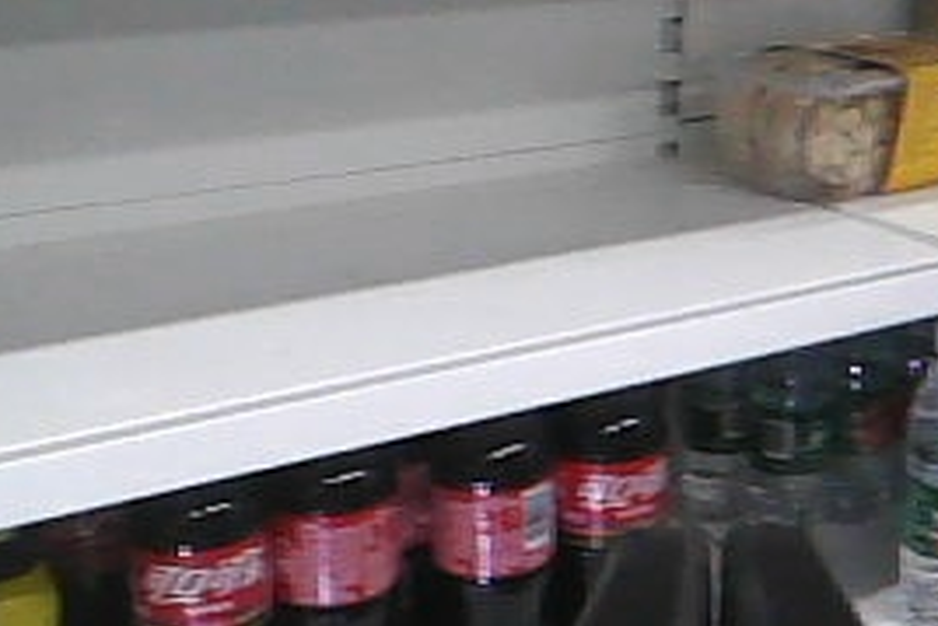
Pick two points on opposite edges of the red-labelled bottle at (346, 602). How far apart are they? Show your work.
True size ≈ 7.0 cm
Edge pixels: (276, 600), (395, 605)
Size in pixels = √((395 - 276)² + (605 - 600)²) = 119 px
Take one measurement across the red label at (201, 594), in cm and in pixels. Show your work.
True size ≈ 7.2 cm
Edge pixels: (136, 603), (271, 586)
Size in pixels = √((271 - 136)² + (603 - 586)²) = 136 px
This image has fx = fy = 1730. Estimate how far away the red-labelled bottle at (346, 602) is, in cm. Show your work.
Distance = focal length · true size / size in pixels = 1730 · 7.0 / 119 = 101.8 cm
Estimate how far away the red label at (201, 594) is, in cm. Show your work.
Distance = focal length · true size / size in pixels = 1730 · 7.2 / 136 = 91.6 cm
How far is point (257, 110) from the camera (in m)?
1.131
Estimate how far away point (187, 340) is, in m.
0.895
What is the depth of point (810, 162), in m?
1.147
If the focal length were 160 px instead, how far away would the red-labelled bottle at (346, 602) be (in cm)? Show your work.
Distance = focal length · true size / size in pixels = 160 · 7.0 / 119 = 9.4 cm
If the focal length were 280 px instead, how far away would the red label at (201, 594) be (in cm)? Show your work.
Distance = focal length · true size / size in pixels = 280 · 7.2 / 136 = 14.8 cm
